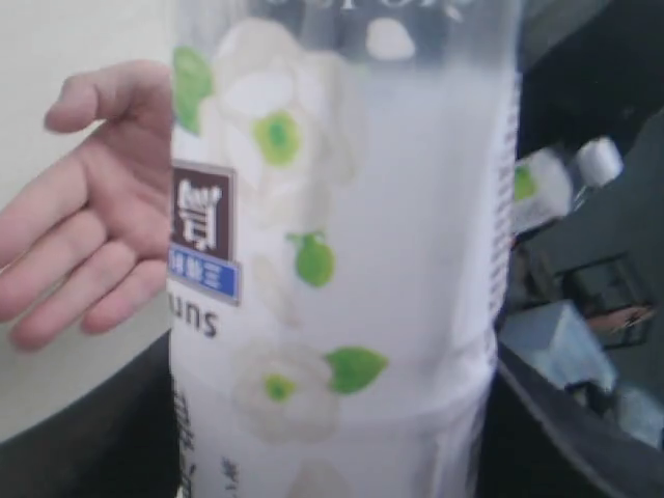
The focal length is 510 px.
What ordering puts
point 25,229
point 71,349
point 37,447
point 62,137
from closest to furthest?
point 37,447, point 25,229, point 71,349, point 62,137

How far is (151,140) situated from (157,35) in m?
0.218

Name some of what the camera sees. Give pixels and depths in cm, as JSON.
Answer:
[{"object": "held bottle", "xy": [342, 259], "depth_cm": 7.8}]

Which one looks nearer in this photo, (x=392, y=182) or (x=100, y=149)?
(x=392, y=182)

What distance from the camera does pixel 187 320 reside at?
8.6cm

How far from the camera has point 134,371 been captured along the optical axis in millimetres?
91

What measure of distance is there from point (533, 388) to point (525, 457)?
0.038 ft

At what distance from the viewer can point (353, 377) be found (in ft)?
0.265

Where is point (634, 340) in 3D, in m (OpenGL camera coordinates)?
(1.159, -0.439, -1.968)

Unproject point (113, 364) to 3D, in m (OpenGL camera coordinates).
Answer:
(-0.137, -0.088, -0.326)

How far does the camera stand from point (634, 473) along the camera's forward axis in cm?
6.5

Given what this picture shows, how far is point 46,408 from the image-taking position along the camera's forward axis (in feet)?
0.970

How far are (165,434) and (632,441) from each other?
0.076 m

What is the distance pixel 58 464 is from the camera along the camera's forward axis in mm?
64

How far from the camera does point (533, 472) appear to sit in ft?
0.260

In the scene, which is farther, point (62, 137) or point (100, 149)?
point (62, 137)

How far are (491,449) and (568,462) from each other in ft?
0.090

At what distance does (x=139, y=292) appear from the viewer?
0.260 m
